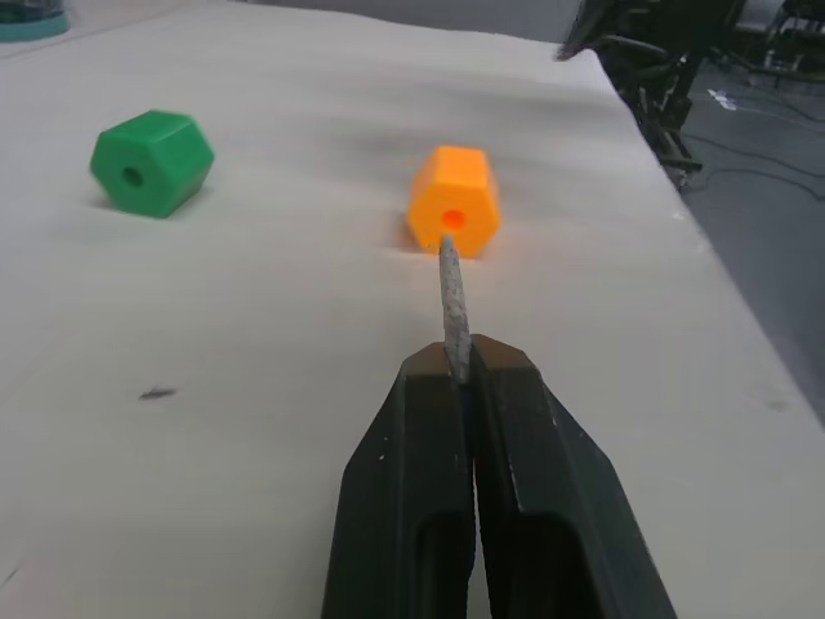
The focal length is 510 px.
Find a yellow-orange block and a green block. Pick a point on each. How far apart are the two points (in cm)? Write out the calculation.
Yellow-orange block: pixel (454, 194), depth ≈ 16.5 cm
Green block: pixel (152, 160), depth ≈ 16.6 cm
Gap across the image ≈ 10.0 cm
Depth gap = 16.6 - 16.5 = 0.1 cm
Total distance = √(gap across the image² + depth gap²) = √(10.0² + 0.1²) = 10.0 cm
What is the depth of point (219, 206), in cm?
19.2
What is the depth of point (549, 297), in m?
0.17
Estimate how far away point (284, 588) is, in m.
0.09
